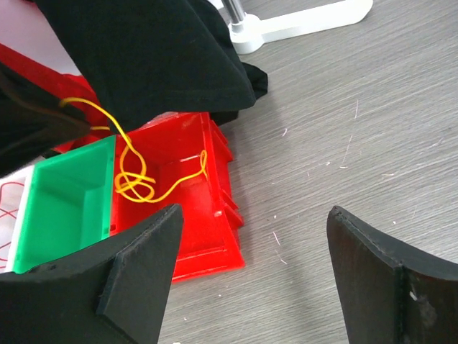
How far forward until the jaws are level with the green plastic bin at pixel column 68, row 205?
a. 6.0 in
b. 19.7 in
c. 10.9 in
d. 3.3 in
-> a. 6.0 in
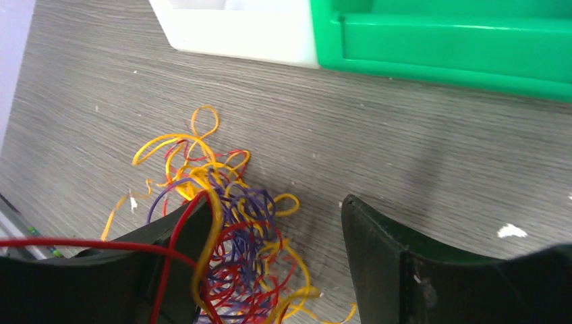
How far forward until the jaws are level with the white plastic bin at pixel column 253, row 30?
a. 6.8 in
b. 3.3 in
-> b. 3.3 in
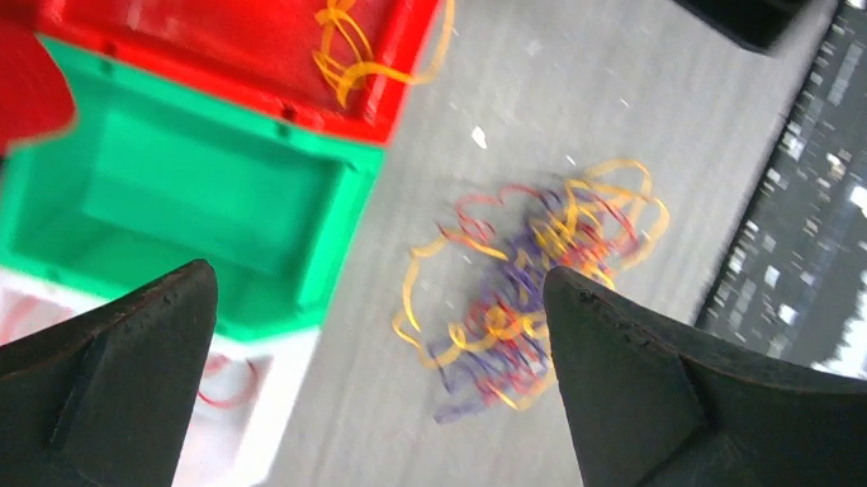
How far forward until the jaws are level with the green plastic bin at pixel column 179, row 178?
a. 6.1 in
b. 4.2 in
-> a. 6.1 in
